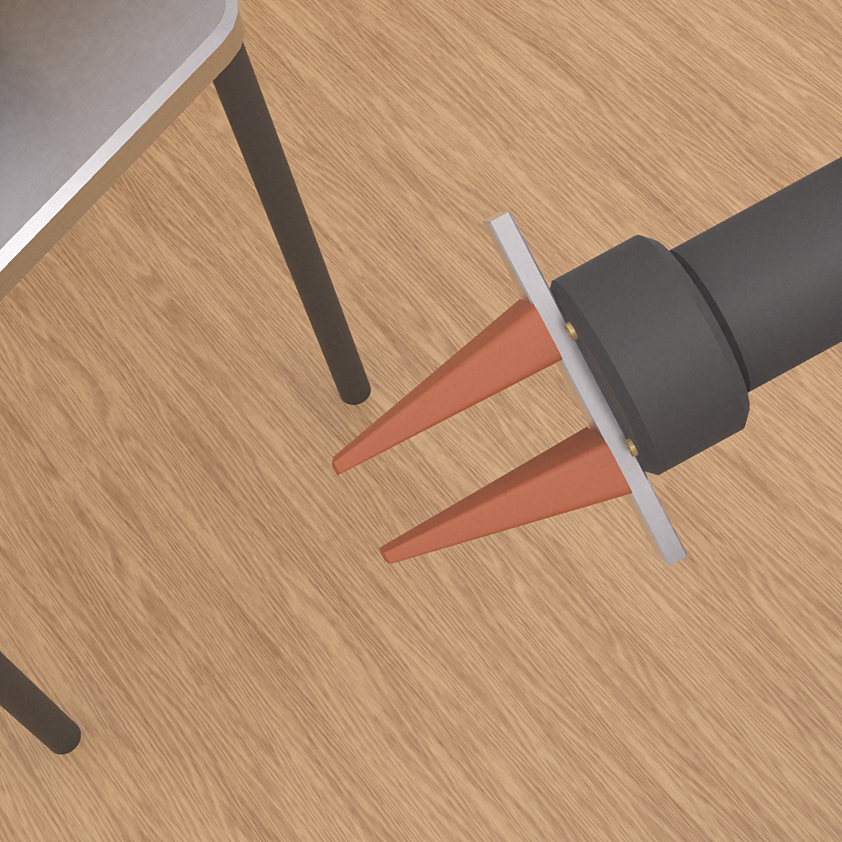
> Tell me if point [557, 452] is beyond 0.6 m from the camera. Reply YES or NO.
NO
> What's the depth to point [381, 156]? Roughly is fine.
roughly 1.5 m
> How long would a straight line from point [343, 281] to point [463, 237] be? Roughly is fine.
roughly 0.1 m
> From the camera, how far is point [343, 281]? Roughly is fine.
roughly 1.4 m
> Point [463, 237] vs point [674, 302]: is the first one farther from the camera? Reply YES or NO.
YES
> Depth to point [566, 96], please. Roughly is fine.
roughly 1.5 m
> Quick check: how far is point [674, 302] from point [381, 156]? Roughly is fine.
roughly 1.2 m
